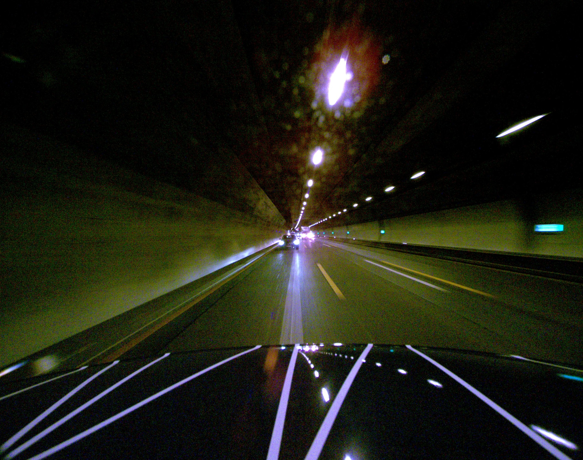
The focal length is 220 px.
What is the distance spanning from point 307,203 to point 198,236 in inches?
741

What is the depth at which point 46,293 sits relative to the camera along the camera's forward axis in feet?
10.7

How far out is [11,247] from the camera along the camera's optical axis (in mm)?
2974

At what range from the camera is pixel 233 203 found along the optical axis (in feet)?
39.6

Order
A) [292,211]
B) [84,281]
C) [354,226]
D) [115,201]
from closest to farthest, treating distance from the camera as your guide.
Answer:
1. [84,281]
2. [115,201]
3. [292,211]
4. [354,226]

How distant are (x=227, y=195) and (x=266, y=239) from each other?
15.1 meters

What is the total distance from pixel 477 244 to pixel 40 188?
1926 cm

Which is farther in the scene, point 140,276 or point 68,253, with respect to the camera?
point 140,276

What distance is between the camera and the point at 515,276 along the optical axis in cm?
680

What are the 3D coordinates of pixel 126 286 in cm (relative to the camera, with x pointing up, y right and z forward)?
(-118, -345, 463)

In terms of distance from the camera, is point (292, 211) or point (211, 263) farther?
point (292, 211)

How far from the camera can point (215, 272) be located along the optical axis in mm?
8919

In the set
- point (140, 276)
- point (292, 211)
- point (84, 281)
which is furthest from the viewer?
point (292, 211)

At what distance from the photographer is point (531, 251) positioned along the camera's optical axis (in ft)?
34.5

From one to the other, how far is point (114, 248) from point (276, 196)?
15568mm

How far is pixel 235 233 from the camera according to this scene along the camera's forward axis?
13.4 metres

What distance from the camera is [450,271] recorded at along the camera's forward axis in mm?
8059

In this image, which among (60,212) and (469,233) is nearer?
(60,212)

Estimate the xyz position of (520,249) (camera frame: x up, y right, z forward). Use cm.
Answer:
(-104, 1222, 1114)

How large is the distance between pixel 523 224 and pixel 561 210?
1.80m

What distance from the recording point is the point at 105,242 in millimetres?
4358

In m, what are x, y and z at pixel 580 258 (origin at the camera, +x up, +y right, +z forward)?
(-1.19, 12.07, 8.64)

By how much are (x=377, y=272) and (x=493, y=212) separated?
1019 cm
